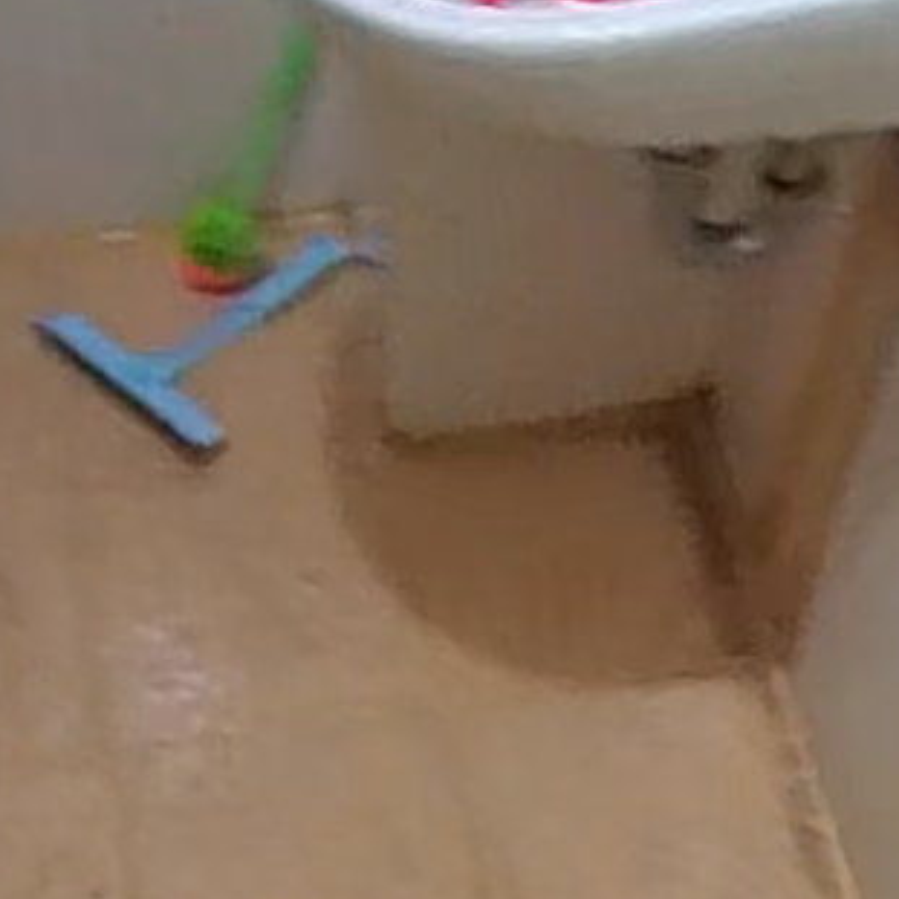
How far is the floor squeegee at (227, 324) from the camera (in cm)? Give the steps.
Edge pixels: (346, 236), (181, 451)
True span ≈ 26.6 cm
Span in pixels = √((346 − 181)² + (451 − 236)²) = 271 px
Focal length ≈ 1840 px
Distance = focal length × true span / span in pixels = 1840 × 26.6 / 271 = 180.6 cm
